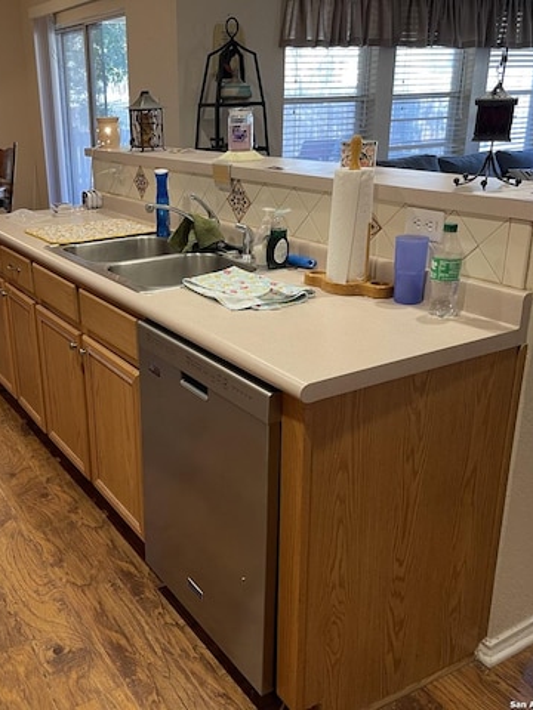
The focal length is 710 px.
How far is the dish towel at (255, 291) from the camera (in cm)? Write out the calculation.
Edges: (183, 280), (312, 293)
Physical size ≈ 34.5 cm
Apparent size = √((312 − 183)² + (293 − 280)²) = 130 px
Depth = focal length × physical size ÷ apparent size = 710 × 34.5 ÷ 130 = 188.4 cm
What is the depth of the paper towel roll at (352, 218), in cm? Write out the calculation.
Edges: (355, 169), (344, 283)
Physical size ≈ 29.4 cm
Apparent size = √((355 − 344)² + (283 − 169)²) = 115 px
Depth = focal length × physical size ÷ apparent size = 710 × 29.4 ÷ 115 = 181.5 cm
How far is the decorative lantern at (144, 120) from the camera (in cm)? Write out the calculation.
Edges: (144, 90), (147, 150)
Physical size ≈ 27.1 cm
Apparent size = √((147 − 144)² + (150 − 90)²) = 60 px
Depth = focal length × physical size ÷ apparent size = 710 × 27.1 ÷ 60 = 320.7 cm
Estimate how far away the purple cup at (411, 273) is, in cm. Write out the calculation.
Edges: (412, 234), (407, 305)
Physical size ≈ 17.4 cm
Apparent size = √((412 − 407)² + (305 − 234)²) = 71 px
Depth = focal length × physical size ÷ apparent size = 710 × 17.4 ÷ 71 = 174.0 cm
